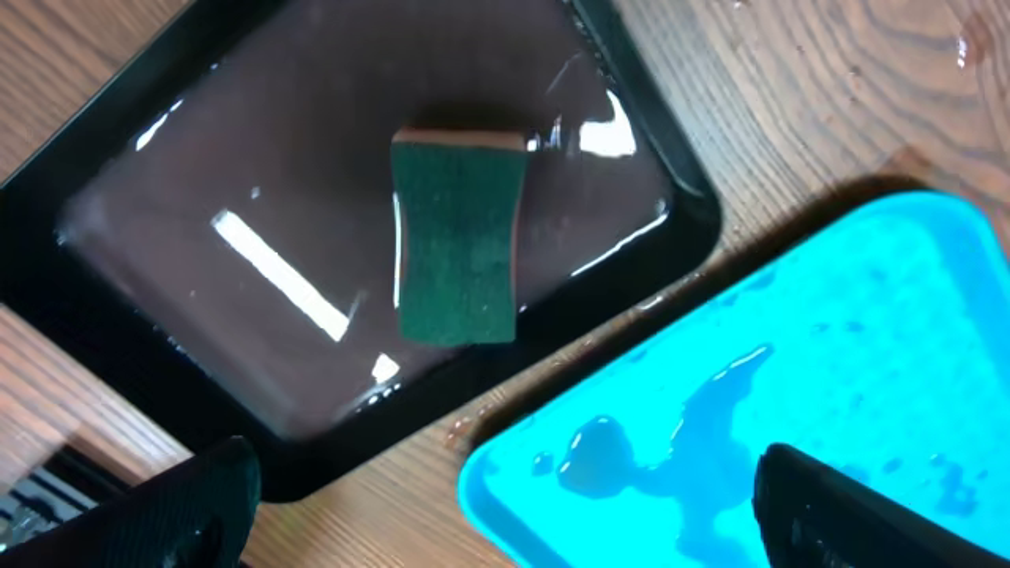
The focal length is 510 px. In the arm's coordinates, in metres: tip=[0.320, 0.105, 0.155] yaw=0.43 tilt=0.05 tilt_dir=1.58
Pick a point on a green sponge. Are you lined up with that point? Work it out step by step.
Green sponge: at (458, 234)
Where the gripper would land: (499, 240)
Error right in the picture: about -0.017 m
Error up in the picture: about 0.002 m
Picture right, in the arm's axes = (cos(yaw), sin(yaw)) = (cos(0.43), sin(0.43)) = (0.909, 0.417)
Picture up, in the arm's axes = (-sin(yaw), cos(yaw)) = (-0.417, 0.909)
Move = error right * picture right + error up * picture up = -0.017 * (0.909, 0.417) + 0.002 * (-0.417, 0.909) = (-0.016, -0.005) m
Target = tip + move = (0.320, 0.105) + (-0.016, -0.005) = (0.304, 0.100) m
Distance to move = sqrt((-0.016)^2 + (-0.005)^2) = 0.017 m
Lined up (within 0.02 m)? 0.017 < 0.02, so yes
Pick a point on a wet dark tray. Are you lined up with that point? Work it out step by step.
Wet dark tray: at (191, 270)
Where the gripper would land: (499, 240)
Error right in the picture: about -0.152 m
Error up in the picture: about -0.026 m
Picture right, in the arm's axes = (cos(yaw), sin(yaw)) = (cos(0.43), sin(0.43)) = (0.909, 0.417)
Picture up, in the arm's axes = (-sin(yaw), cos(yaw)) = (-0.417, 0.909)
Move = error right * picture right + error up * picture up = -0.152 * (0.909, 0.417) + (-0.026) * (-0.417, 0.909) = (-0.127, -0.087) m
Target = tip + move = (0.320, 0.105) + (-0.127, -0.087) = (0.193, 0.018) m
Distance to move = sqrt((-0.127)^2 + (-0.087)^2) = 0.154 m
Lined up (within 0.02 m)? 0.154 >= 0.02, so no
